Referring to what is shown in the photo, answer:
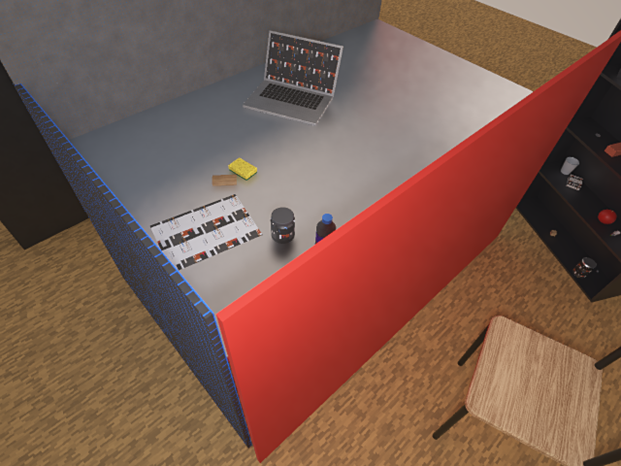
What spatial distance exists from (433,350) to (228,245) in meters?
1.284

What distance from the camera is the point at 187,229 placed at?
1291 millimetres

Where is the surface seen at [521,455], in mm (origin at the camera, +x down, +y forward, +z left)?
(957, 1738, -907)

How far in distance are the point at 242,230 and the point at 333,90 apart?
85.1 cm

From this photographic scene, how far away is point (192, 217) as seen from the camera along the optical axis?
4.343 ft

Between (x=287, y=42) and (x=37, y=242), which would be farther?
(x=37, y=242)

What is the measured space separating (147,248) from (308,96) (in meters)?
1.129

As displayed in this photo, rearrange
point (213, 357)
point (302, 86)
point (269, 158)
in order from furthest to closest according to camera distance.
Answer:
point (302, 86), point (269, 158), point (213, 357)

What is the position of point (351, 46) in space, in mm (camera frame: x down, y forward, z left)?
(-985, 2132, -217)

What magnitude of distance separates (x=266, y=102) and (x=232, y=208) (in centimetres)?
62.0

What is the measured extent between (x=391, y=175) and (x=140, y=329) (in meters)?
1.451

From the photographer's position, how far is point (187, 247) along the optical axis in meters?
1.247

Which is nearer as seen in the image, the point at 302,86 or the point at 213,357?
the point at 213,357

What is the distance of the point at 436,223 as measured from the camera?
1314 millimetres

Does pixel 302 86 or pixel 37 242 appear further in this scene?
pixel 37 242

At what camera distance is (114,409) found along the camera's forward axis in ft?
5.862

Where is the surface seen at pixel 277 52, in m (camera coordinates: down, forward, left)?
(-0.798, 1.792, 0.148)

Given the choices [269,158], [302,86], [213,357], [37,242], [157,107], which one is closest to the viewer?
[213,357]

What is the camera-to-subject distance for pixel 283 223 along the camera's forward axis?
1198mm

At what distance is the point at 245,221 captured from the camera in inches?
52.08

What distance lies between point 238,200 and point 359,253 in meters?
0.564

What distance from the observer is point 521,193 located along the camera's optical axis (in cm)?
216.2

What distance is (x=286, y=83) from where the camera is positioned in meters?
1.837
